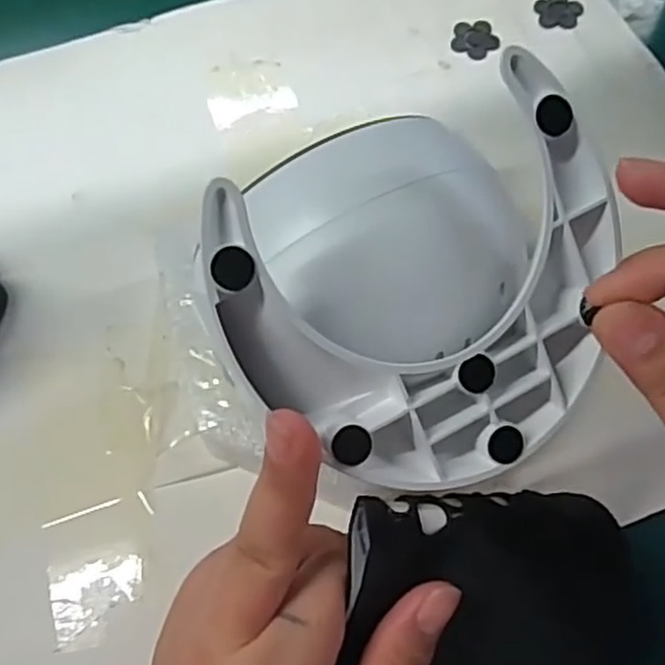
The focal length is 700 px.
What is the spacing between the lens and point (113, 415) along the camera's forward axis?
0.981 feet

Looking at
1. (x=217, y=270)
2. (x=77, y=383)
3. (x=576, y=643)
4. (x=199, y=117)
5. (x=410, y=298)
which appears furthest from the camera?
(x=199, y=117)

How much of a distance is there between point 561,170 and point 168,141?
229 millimetres

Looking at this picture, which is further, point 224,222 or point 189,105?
point 189,105

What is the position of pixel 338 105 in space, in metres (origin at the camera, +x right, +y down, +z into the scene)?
(0.003, -0.121, 0.378)

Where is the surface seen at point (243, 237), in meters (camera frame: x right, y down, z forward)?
(-0.022, -0.024, 0.174)

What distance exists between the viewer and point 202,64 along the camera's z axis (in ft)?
1.277

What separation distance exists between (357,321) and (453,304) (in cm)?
2.8

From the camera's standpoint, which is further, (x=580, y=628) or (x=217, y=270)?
(x=580, y=628)

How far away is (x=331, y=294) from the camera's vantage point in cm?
20.5

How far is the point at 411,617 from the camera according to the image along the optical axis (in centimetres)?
19.9

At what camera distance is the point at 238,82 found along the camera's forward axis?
1.262 ft

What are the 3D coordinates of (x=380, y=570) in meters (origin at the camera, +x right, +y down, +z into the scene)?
(0.013, 0.066, 0.196)

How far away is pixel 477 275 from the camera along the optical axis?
0.205 meters

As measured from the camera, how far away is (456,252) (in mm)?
205

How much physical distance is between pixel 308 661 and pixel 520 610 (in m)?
0.082

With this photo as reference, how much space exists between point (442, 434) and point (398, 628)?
57 mm

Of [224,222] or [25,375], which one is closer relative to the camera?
[224,222]

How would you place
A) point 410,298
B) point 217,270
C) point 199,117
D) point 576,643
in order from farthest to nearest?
point 199,117
point 576,643
point 410,298
point 217,270

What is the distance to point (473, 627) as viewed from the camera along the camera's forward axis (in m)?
0.235

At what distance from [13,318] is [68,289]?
0.091ft

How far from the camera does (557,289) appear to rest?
0.211 meters

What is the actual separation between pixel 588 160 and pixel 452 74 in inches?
8.15
